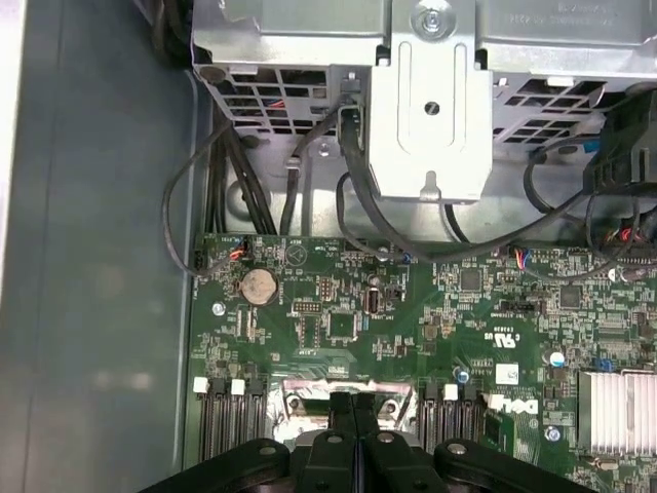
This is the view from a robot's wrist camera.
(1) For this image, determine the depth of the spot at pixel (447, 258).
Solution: Roughly 0.228 m
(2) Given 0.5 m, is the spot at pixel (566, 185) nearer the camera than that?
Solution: Yes
